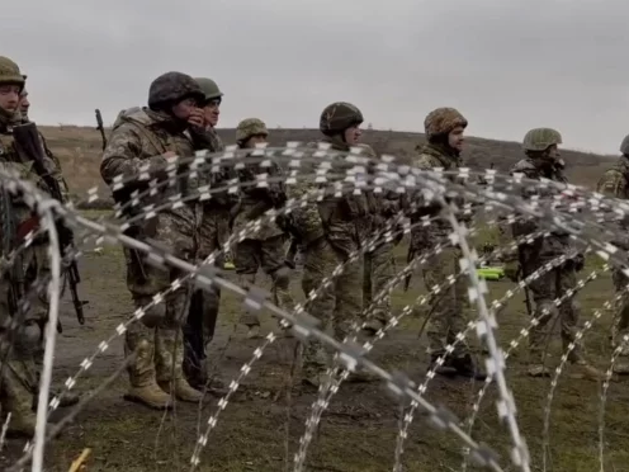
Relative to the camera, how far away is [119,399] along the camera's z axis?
19.7 feet

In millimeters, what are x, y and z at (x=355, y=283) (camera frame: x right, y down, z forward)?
(303, 350, 7052)

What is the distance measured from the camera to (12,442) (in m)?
4.93

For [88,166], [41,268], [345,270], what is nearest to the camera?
[41,268]

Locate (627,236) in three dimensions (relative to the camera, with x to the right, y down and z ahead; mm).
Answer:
(745, 2, 2315)

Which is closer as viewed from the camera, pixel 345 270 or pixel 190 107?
pixel 190 107

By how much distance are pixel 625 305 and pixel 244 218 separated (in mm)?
3311

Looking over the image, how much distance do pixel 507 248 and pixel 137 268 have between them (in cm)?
302

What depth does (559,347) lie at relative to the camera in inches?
345

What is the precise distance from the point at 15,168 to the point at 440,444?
277 cm

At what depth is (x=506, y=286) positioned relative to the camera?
42.5 ft

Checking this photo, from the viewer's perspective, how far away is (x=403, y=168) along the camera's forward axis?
2.26 metres

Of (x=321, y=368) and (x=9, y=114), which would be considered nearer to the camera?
(x=9, y=114)

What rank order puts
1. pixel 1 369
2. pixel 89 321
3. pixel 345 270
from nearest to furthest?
pixel 1 369
pixel 345 270
pixel 89 321

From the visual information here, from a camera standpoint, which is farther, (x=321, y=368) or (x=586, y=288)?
(x=586, y=288)

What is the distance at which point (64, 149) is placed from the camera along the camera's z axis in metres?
34.5

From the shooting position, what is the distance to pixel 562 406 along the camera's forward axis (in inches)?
263

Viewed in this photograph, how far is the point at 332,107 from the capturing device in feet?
23.6

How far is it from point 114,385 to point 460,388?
248cm

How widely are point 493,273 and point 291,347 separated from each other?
16.9 ft

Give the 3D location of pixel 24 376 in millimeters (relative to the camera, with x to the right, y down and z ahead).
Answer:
(-1516, 734, 4937)

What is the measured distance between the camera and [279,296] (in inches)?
343

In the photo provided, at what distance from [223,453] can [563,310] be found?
145 inches
